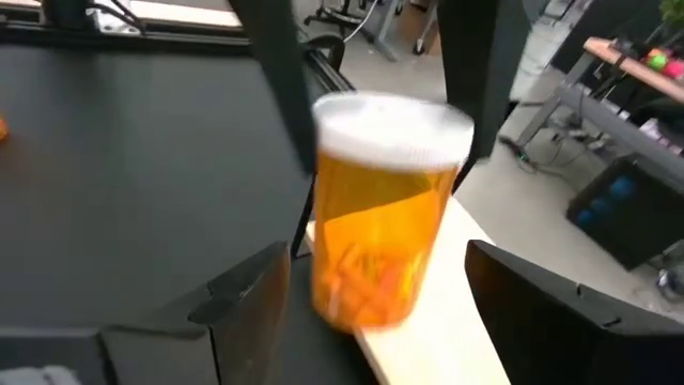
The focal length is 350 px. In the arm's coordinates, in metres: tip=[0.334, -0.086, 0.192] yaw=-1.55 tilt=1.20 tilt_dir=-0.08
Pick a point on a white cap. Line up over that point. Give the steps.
White cap: at (383, 129)
Spot straight below the gripper: (377, 253)
Offset right in the picture: about -0.012 m
Offset up in the picture: about 0.007 m
Picture right, in the arm's axes = (cos(yaw), sin(yaw)) = (cos(-1.55), sin(-1.55)) = (0.021, -1.000)
Picture up, in the arm's axes = (-sin(yaw), cos(yaw)) = (1.000, 0.021)
Move = offset right * picture right + offset up * picture up = -0.012 * (0.021, -1.000) + 0.007 * (1.000, 0.021) = (0.007, 0.012) m
New position = tip + move = (0.334, -0.086) + (0.007, 0.012) = (0.341, -0.074) m
Length of the move = sqrt(0.007^2 + 0.012^2) = 0.014 m
Lined up before the move (within 0.02 m)? 0.014 < 0.02, so yes
